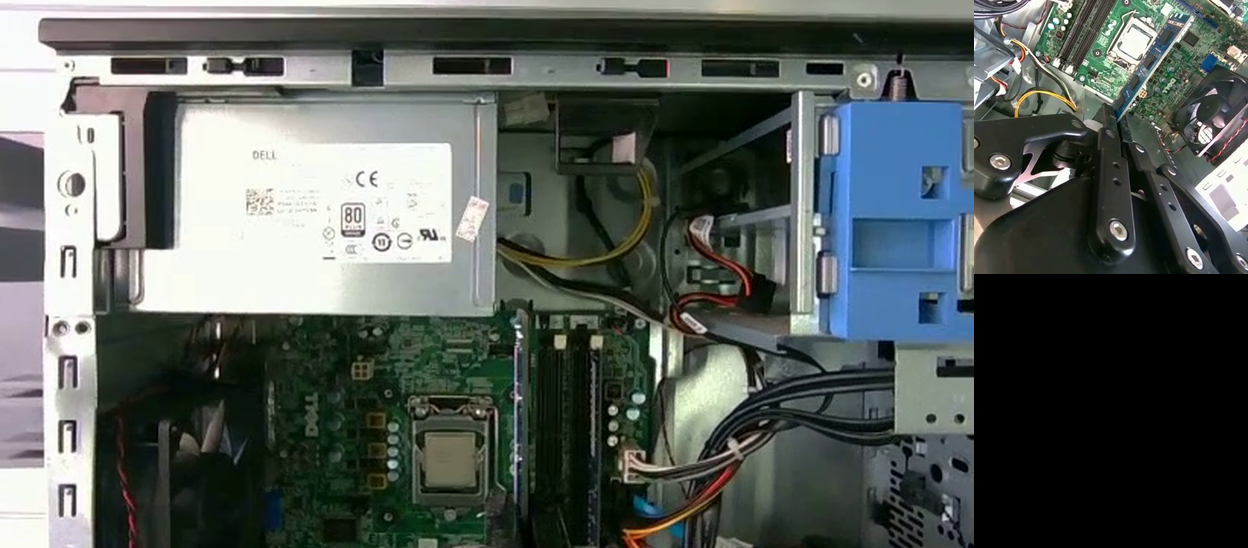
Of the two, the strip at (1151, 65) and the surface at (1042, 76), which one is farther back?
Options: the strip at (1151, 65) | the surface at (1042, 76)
the surface at (1042, 76)
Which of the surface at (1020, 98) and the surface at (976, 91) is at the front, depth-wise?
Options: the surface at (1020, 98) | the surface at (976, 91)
the surface at (976, 91)
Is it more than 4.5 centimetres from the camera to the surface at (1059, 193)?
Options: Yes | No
Yes
